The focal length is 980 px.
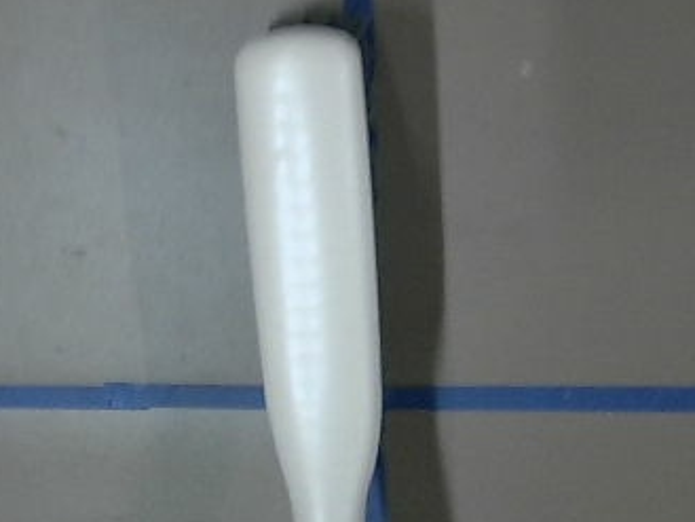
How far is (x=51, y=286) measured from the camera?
1.204ft

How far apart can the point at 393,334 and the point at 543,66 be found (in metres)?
0.109

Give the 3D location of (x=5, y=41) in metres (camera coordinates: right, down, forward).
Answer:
(-0.122, -0.078, 0.340)

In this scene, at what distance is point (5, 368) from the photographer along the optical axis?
37.9 cm

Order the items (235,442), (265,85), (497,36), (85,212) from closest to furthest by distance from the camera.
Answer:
(265,85)
(497,36)
(85,212)
(235,442)

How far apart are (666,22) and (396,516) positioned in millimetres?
206

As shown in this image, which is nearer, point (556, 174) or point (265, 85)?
point (265, 85)

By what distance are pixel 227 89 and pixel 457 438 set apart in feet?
0.507

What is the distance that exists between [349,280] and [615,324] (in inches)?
4.46

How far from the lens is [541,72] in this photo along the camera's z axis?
330 mm

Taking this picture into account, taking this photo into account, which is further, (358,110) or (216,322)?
(216,322)

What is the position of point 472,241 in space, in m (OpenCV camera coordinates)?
(0.044, -0.007, 0.350)

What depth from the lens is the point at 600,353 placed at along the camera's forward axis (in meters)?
0.359

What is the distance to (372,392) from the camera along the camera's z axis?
30.9 cm

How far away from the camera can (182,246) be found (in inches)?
14.10

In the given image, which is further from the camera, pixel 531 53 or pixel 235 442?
pixel 235 442

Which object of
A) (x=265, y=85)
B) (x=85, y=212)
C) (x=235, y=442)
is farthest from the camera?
(x=235, y=442)

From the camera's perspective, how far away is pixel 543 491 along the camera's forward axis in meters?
0.377

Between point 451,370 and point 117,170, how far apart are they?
142mm

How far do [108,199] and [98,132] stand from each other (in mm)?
25

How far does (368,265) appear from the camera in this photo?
0.297m

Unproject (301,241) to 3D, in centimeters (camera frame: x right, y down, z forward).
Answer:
(-1.4, -0.6, 29.1)

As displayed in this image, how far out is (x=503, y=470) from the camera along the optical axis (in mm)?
376
